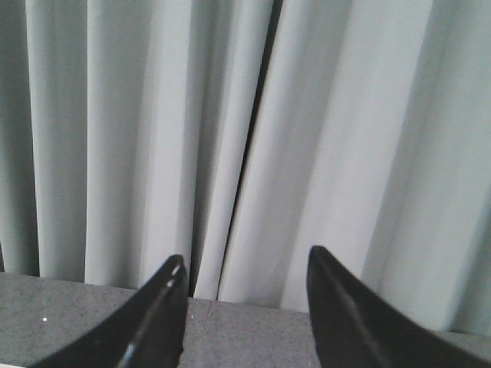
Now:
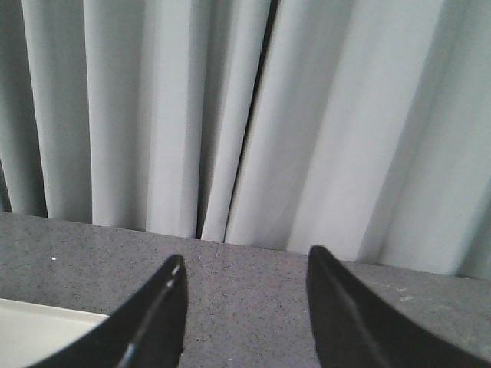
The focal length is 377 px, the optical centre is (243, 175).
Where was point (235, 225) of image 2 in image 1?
[228, 281]
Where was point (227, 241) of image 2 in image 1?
[220, 299]
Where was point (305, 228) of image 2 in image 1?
[298, 283]
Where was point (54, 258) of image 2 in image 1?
[45, 319]
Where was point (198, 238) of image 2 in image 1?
[190, 296]
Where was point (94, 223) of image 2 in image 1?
[87, 282]
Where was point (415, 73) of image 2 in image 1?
[394, 135]
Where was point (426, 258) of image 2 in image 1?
[420, 313]
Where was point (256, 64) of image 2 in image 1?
[246, 127]
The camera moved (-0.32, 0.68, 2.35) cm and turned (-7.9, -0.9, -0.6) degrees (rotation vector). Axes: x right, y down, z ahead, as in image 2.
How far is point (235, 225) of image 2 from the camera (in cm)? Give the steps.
In image 1: (228, 281)
Lens distortion: small
Without the rotation = (228, 281) rotated by (7.9, 0.9, 0.6) degrees = (233, 227)
Shift in x = 233 − 235 = -2 px, too small to triangulate
Depth by eye ≈ 65.7 cm
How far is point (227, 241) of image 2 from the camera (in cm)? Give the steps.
In image 1: (220, 299)
Lens distortion: small
Without the rotation = (220, 299) rotated by (7.9, 0.9, 0.6) degrees = (226, 243)
Shift in y = 243 − 241 = 2 px, too small to triangulate
Depth by eye ≈ 67.5 cm
